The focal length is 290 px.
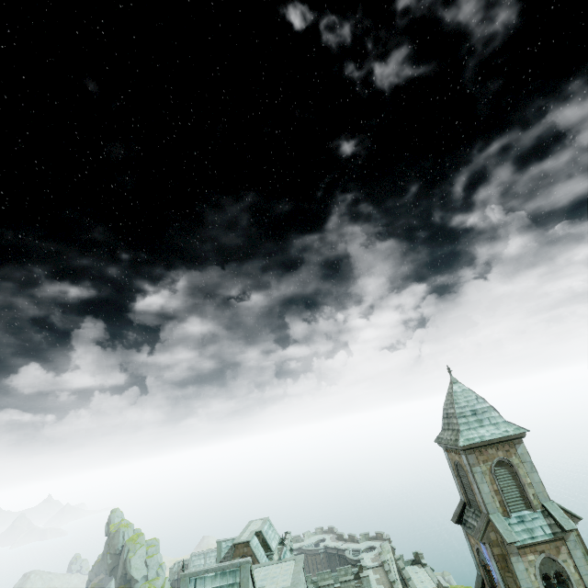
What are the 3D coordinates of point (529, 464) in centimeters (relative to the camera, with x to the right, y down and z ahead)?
(1880, 1360, 2345)

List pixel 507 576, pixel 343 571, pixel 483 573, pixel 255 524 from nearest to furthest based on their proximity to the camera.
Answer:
pixel 507 576
pixel 483 573
pixel 343 571
pixel 255 524

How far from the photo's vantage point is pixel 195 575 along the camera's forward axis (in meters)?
23.0

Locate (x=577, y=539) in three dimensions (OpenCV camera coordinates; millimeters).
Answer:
(20607, 17868, 21375)

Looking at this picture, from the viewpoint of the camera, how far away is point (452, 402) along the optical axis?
27094 millimetres

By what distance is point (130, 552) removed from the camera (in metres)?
70.1

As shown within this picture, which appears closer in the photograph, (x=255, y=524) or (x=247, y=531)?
(x=247, y=531)

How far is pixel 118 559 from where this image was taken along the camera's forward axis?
72938 mm

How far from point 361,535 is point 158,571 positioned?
160ft

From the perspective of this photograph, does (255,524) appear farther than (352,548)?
No

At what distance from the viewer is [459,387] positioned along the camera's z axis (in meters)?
27.8

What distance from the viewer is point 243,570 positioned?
74.8 ft

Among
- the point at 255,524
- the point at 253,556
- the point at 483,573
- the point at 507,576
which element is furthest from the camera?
the point at 255,524

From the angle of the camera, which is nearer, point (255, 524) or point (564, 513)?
point (564, 513)

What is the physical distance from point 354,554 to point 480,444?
192 ft

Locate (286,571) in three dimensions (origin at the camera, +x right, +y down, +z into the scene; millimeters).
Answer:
(-685, 24291, 25781)

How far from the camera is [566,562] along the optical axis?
20.4 m

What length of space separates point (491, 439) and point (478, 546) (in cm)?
848

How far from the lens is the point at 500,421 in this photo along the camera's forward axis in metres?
25.2

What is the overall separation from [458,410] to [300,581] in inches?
798

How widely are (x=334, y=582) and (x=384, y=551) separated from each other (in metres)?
22.9

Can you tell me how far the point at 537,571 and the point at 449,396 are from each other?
12.4 metres

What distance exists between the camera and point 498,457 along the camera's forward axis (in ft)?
78.0
